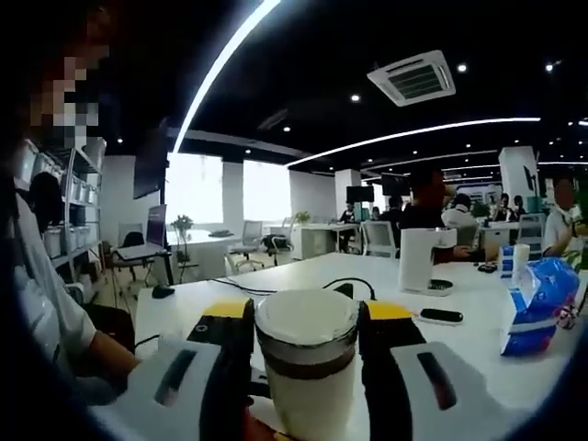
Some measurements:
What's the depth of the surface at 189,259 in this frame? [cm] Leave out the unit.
251.0
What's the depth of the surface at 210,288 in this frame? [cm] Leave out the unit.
67.0
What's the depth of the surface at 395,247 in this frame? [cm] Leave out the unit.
204.4
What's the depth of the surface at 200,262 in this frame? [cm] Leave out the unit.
257.1
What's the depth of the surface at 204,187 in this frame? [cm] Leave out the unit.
444.1
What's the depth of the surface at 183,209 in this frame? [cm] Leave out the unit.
397.5
